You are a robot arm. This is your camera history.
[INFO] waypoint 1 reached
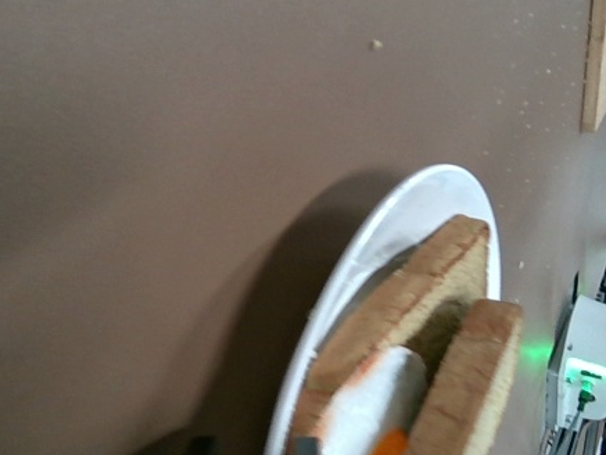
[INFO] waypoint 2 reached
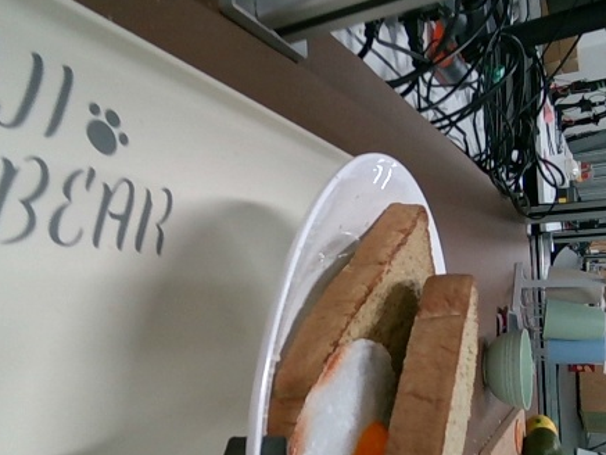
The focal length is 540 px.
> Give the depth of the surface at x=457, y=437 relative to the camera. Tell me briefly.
18.0cm or so.
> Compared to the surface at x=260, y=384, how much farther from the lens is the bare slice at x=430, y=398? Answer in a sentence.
The bare slice at x=430, y=398 sits 2.4cm further back.
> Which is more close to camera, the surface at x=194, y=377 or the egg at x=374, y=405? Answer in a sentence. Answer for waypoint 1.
The surface at x=194, y=377 sits closer.
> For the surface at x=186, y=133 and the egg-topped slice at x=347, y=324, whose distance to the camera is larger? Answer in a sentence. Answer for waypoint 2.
The surface at x=186, y=133, it's more distant.
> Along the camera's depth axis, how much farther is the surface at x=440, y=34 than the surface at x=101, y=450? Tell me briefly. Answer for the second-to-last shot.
About 14.7cm.
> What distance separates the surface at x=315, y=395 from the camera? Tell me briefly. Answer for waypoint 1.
Close to 17.5cm.
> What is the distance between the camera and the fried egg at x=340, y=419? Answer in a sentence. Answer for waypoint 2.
The camera is 16.9cm from the fried egg at x=340, y=419.
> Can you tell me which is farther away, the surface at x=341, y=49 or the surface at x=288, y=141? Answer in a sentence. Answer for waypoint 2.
The surface at x=341, y=49 lies farther out.
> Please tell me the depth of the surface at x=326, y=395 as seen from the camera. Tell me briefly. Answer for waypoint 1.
Somewhere near 17.5cm.
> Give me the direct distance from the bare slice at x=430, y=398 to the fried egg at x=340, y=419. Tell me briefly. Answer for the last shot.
Around 2.9cm.
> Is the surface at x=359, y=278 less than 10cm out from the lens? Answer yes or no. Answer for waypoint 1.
no
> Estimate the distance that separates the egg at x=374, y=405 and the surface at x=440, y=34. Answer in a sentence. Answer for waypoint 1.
The distance is about 18.7cm.
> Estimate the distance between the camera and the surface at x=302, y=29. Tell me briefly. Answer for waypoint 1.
Around 18.1cm.
